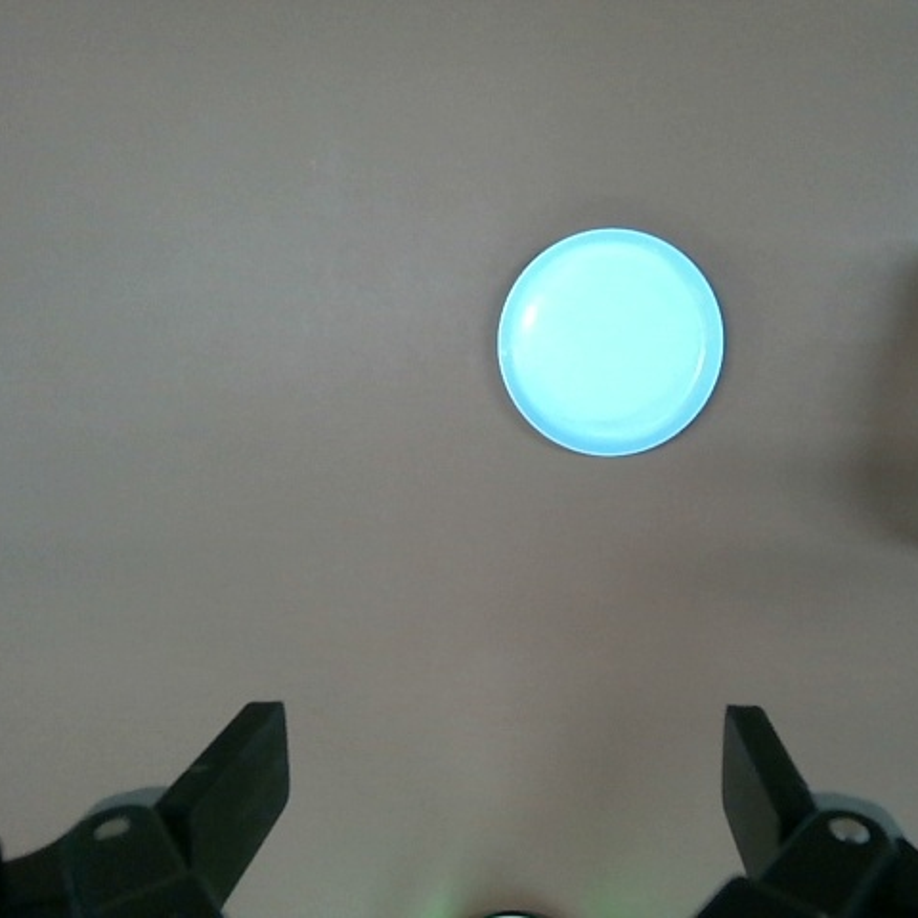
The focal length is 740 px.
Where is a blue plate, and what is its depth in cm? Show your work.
Location: (611, 343)
Edge pixels: (611, 228), (611, 456)
Apparent size = 456 − 228 = 228 px
Real size ≈ 18.6 cm
Distance from the camera = focal length × real size ÷ apparent size = 740 × 18.6 ÷ 228 = 60.4 cm
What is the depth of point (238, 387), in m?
0.649
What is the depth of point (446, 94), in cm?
60.6
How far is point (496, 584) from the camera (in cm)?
66.6
